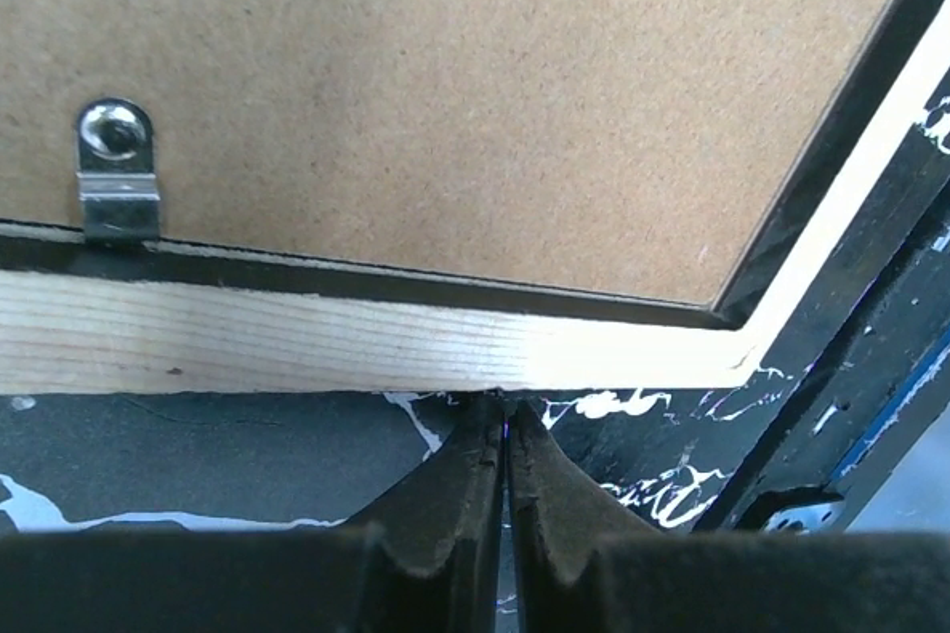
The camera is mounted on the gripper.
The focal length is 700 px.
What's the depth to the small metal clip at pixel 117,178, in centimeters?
8 centimeters
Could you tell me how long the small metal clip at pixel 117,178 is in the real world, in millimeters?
18 millimeters
